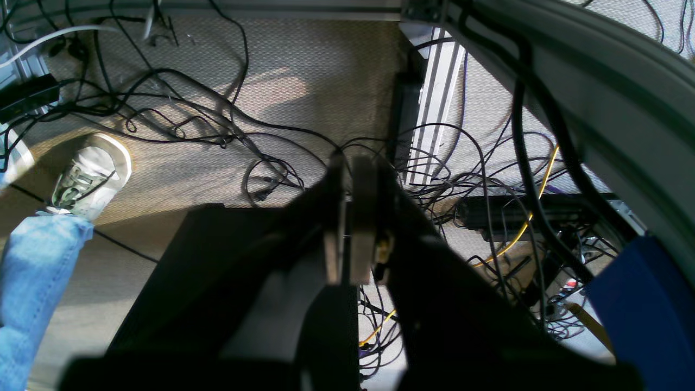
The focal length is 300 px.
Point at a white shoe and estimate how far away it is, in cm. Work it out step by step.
Location: (95, 175)
Opposite edges: (70, 213), (118, 142)
Span in pixels = √((118 − 70)² + (213 − 142)²) = 86 px
True span ≈ 18.9 cm
Depth = focal length × true span ÷ span in pixels = 300 × 18.9 ÷ 86 = 65.9 cm
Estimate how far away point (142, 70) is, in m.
0.58
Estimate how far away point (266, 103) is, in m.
0.63
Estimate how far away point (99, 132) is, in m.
0.66
